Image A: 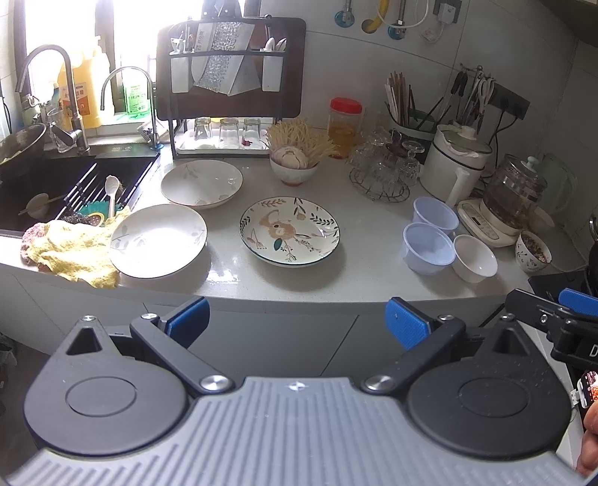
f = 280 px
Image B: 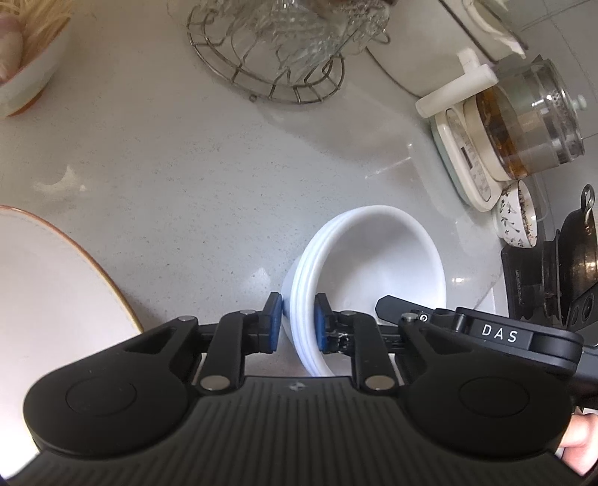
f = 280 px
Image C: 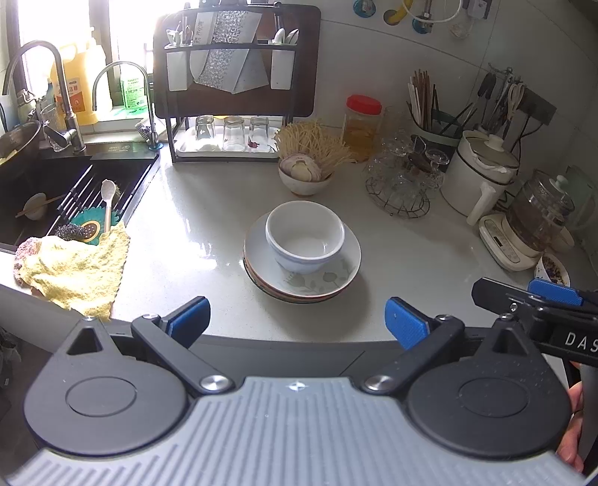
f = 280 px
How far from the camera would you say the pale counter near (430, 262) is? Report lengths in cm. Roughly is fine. 53
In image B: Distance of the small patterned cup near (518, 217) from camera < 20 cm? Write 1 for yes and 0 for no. 0
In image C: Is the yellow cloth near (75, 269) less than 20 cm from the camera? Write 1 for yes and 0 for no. 0
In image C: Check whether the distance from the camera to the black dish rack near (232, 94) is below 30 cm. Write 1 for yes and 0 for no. 0
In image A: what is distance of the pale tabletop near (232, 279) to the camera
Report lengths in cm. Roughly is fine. 45
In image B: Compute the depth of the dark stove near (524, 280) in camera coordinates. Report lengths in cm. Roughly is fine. 45
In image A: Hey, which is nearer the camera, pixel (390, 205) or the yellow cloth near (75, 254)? yellow cloth near (75, 254)
